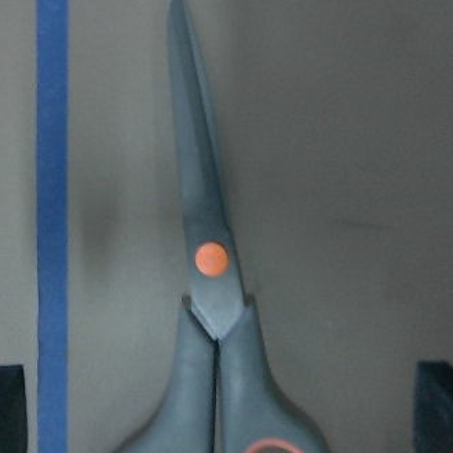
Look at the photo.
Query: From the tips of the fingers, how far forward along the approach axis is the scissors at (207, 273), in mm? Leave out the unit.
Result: 35
